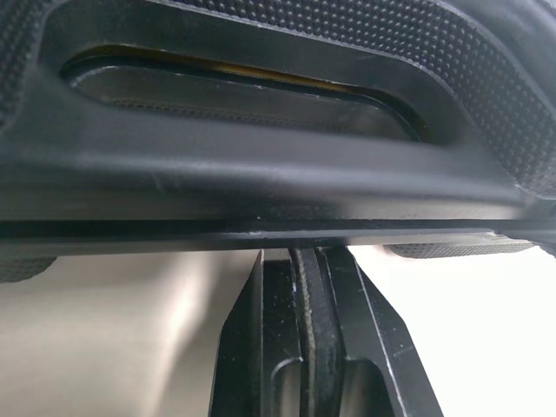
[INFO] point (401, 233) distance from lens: 71 millimeters
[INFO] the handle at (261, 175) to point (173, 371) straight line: 57 millimeters
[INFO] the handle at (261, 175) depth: 56 millimeters
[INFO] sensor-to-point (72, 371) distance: 77 millimeters
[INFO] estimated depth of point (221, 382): 55 millimeters
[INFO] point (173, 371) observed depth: 83 millimeters
